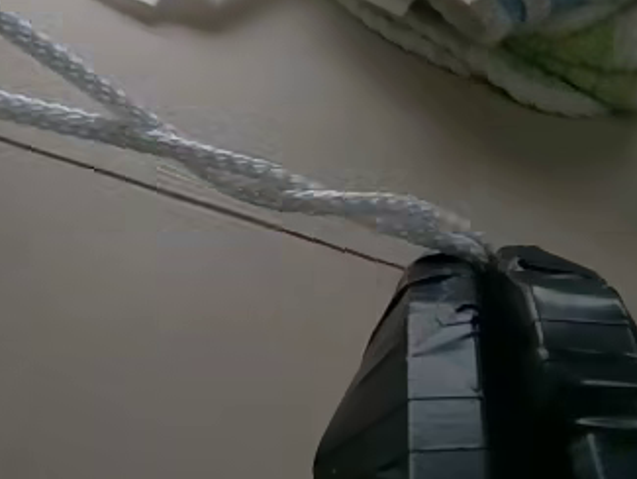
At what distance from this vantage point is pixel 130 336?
0.160m

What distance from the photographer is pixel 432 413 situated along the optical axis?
6.2 centimetres

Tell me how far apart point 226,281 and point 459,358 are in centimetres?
11.5

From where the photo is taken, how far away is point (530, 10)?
9.42 inches

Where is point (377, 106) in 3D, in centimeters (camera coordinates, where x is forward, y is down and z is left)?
(24.4, -4.2, -1.9)

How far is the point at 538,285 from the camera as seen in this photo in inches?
2.88

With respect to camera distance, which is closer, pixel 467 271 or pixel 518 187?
pixel 467 271

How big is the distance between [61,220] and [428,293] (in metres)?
0.124

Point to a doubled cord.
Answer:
(175, 144)

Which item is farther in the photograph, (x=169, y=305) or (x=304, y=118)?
(x=304, y=118)

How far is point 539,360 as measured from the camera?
0.065 metres

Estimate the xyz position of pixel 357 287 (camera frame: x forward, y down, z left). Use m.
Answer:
(0.183, 0.012, -0.010)

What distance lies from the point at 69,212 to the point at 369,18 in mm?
143

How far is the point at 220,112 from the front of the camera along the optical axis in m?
0.225

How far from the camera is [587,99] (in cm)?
26.8

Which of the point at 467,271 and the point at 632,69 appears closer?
the point at 467,271

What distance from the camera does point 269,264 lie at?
0.602 feet

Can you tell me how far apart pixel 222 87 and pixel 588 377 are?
188 millimetres
